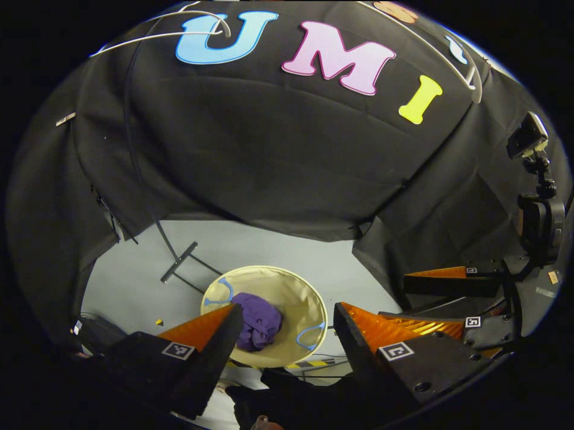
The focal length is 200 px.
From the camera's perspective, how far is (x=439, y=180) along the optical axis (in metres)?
0.715

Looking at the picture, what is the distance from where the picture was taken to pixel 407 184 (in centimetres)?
86.4

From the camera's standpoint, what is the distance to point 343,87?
19.28 inches

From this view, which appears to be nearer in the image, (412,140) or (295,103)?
(295,103)

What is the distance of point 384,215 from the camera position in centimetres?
101.3

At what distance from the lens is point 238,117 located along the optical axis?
0.557 metres

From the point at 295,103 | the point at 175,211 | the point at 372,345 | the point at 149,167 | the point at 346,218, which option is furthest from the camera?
the point at 346,218

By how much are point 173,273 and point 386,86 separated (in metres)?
1.288

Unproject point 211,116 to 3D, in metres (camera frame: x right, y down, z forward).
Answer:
(-0.259, -0.384, 0.535)

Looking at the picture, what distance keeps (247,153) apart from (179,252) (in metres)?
0.616

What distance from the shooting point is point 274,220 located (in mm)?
970

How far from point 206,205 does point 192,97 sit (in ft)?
1.874

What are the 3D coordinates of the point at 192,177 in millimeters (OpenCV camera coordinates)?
(-401, -183, 724)

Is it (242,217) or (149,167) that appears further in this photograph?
(242,217)

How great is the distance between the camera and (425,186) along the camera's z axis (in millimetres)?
776

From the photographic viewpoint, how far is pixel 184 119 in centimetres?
52.2

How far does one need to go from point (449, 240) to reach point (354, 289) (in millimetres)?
546

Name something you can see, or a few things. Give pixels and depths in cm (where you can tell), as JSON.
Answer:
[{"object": "crumpled purple knit garment", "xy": [258, 322]}, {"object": "grey floor", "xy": [146, 280], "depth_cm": 72.4}, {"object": "bare white hanger", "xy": [164, 27]}, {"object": "round beige laundry hamper", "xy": [301, 288]}]
